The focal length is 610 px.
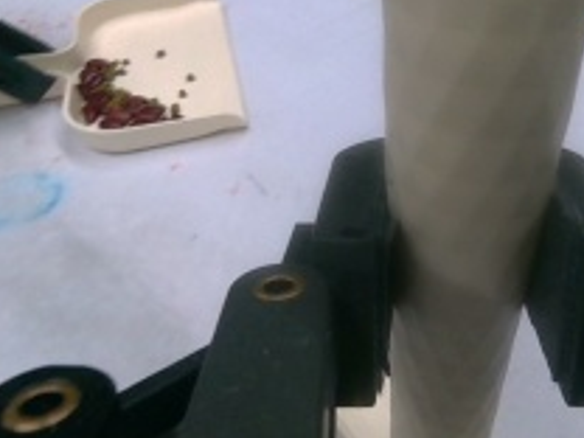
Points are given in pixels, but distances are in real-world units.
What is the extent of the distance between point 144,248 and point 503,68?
285 mm

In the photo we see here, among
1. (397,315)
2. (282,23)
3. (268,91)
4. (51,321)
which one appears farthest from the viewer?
(282,23)

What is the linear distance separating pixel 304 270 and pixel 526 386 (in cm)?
20.9

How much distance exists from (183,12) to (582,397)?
47.8 cm

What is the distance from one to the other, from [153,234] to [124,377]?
0.082 metres

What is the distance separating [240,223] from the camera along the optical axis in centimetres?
33.4

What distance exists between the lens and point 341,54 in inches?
17.23

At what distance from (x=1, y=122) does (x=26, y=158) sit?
0.049 metres

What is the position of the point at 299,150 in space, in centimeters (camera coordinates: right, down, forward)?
(0.6, -4.1, 36.9)

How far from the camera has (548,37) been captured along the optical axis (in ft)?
0.203

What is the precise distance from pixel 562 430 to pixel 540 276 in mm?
181

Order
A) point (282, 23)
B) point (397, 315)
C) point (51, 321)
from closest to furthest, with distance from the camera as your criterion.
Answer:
point (397, 315) → point (51, 321) → point (282, 23)

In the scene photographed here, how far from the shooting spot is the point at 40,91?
41.9cm

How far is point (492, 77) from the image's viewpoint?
0.065 m

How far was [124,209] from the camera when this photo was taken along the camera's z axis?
1.160ft

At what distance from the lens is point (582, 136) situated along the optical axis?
0.343 meters

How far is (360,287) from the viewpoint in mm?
78

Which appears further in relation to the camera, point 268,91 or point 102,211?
point 268,91

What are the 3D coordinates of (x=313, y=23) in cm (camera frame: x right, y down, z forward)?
(1.7, -15.3, 47.4)

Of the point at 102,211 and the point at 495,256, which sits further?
the point at 102,211

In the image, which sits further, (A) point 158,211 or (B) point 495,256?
(A) point 158,211

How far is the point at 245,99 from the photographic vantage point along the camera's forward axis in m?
0.412

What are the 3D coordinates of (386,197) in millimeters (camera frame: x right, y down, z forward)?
(14, -3, 87)
